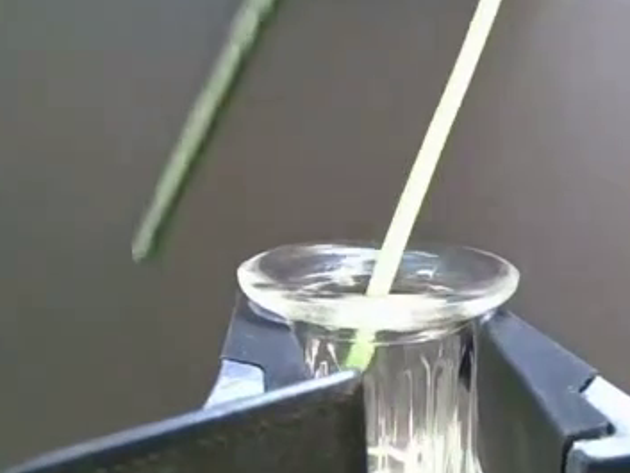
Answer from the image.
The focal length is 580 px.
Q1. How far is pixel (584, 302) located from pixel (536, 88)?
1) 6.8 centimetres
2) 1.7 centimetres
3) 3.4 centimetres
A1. 1)

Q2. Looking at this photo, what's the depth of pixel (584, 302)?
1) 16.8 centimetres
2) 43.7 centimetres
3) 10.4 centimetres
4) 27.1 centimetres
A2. 1)

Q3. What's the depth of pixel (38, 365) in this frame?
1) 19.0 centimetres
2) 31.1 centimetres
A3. 1)

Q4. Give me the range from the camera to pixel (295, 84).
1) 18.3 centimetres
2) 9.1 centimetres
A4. 1)

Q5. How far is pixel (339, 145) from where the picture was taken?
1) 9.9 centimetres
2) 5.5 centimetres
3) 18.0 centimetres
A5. 3)

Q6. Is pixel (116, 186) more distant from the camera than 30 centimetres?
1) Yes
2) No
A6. 2)

